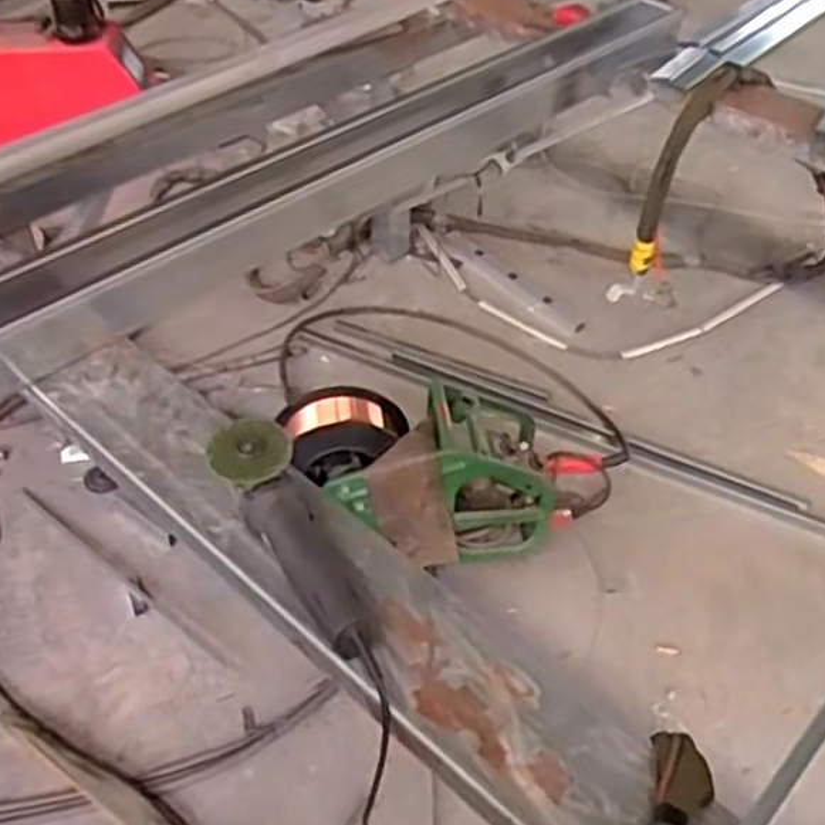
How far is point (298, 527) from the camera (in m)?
0.99
